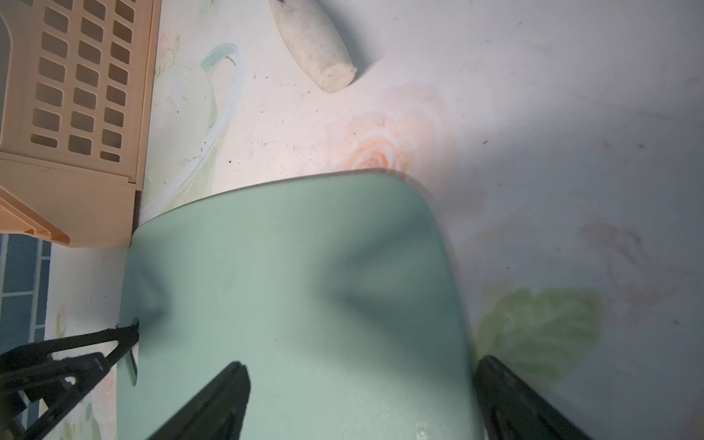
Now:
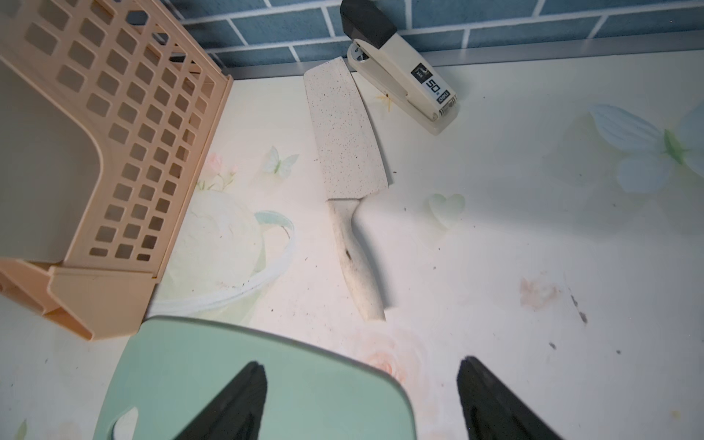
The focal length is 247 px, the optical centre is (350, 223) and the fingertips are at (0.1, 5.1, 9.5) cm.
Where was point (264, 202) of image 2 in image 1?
[207, 43]
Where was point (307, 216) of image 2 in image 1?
[250, 26]
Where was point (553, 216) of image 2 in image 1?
out of view
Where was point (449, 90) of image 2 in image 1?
out of view
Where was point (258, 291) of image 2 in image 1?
[215, 148]
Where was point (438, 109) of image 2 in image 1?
out of view
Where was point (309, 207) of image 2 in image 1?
[250, 14]
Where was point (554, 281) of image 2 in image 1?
out of view
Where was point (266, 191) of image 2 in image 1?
[208, 30]
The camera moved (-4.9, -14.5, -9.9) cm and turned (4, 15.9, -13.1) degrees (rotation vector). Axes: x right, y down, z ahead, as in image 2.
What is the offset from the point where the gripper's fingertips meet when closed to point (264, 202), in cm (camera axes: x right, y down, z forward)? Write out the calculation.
Match in image 1: (207, 43)
Lens distortion: small
With the camera's turn undone = (207, 43) rotated by (-4, -15.9, 13.1) degrees = (163, -3)
Disparity in y = -3 - 202 = -205 px
Pixels from centre = -3 - 223 = -226 px
Depth = (focal length × move down - pixels from centre × move ahead) / disparity = (247 × (-14.5) - (-226) × (-9.9)) / (-205) = (-3581.5 - 2237.4) / (-205) = -5818.9 / (-205) = 28.4 cm
Right of the camera ≈ -9.9 cm
Down from the camera ≈ -2.2 cm
Offset = (right, down, depth) - fingertips = (-9.9, -2.2, 28.4) - (0.1, 5.1, 9.5) = (-10.0, -7.3, 18.9) cm
Between the fingers? no
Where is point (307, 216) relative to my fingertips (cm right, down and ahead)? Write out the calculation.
Match in image 1: (250, 26)
Lens distortion: small
With the camera's turn undone = (250, 26) rotated by (-4, -15.9, 13.1) degrees = (221, 2)
Disparity in y = 2 - 216 = -214 px
Pixels from centre = 2 - 223 = -221 px
Depth = (focal length × move down - pixels from centre × move ahead) / disparity = (247 × (-14.5) - (-221) × (-9.9)) / (-214) = (-3581.5 - 2187.9) / (-214) = -5769.4 / (-214) = 27.0 cm
Right of the camera = (x - centre x) × depth / focal length = (307 - 350) × 27.0 / 247 = -4.7 cm
Down from the camera = (y - centre y) × depth / focal length = (216 - 223) × 27.0 / 247 = -0.8 cm
Offset = (right, down, depth) - fingertips = (-4.7, -0.8, 27.0) - (0.1, 5.1, 9.5) = (-4.8, -5.9, 17.5) cm
Between the fingers? no
